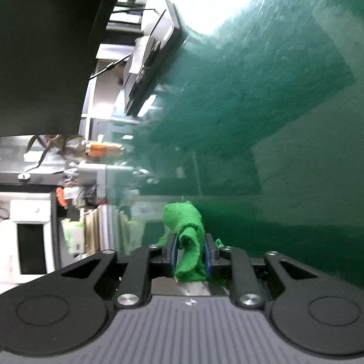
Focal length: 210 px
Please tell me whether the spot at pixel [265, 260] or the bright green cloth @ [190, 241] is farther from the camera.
The farther one is the bright green cloth @ [190, 241].
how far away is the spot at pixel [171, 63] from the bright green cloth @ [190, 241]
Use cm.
Best guess: 24.6cm.
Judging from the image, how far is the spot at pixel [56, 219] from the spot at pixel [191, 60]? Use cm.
Approximately 100.5cm.
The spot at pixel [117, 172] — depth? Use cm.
Roughly 47.9cm from the viewpoint.
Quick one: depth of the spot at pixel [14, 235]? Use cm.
Depth: 76.3cm.
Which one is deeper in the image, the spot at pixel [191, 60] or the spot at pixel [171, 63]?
The spot at pixel [171, 63] sits farther back.
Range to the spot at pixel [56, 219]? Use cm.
It's 91.0cm away.
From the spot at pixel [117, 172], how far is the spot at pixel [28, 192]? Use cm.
~86.9cm
